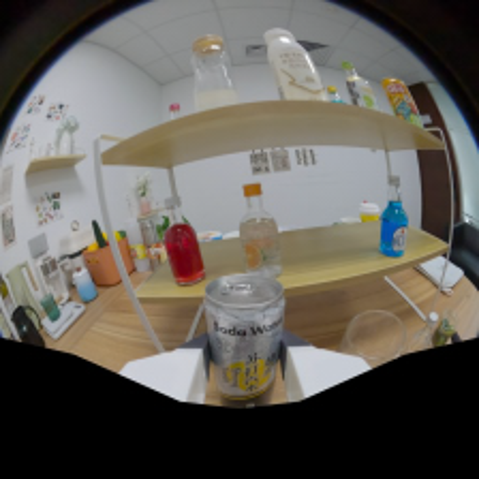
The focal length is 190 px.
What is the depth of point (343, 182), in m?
1.803
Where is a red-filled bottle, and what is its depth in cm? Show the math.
Pixel: (182, 244)
Opposite edges: (170, 200), (191, 283)
Size in pixels = √((191 − 170)² + (283 − 200)²) = 86 px
True size ≈ 9.4 cm
Distance = focal length × true size / size in pixels = 190 × 9.4 / 86 = 20.8 cm
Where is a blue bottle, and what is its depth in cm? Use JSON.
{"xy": [394, 221], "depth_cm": 16.0}
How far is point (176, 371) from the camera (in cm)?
7.0
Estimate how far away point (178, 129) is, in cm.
13.6
